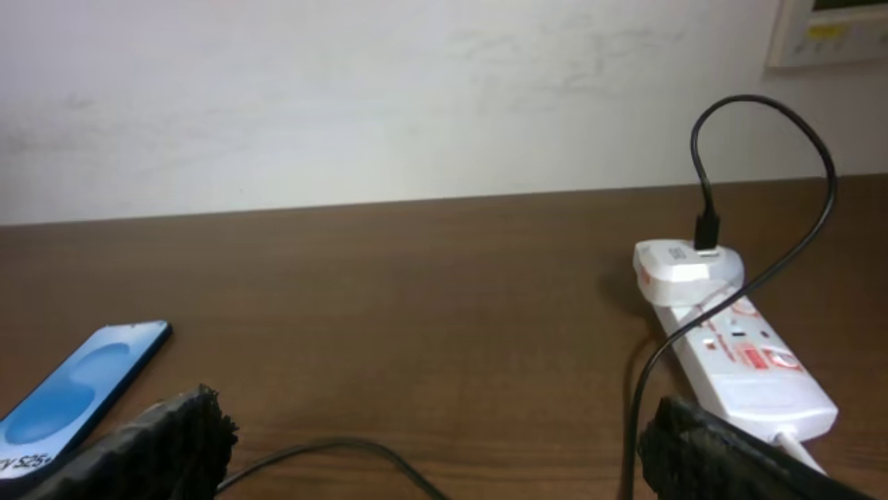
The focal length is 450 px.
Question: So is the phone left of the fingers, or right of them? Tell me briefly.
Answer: Left, no doubt.

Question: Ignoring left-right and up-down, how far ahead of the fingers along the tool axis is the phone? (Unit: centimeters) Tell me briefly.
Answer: About 16.7 cm.

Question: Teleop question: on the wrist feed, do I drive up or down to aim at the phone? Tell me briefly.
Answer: Down, in the camera frame.

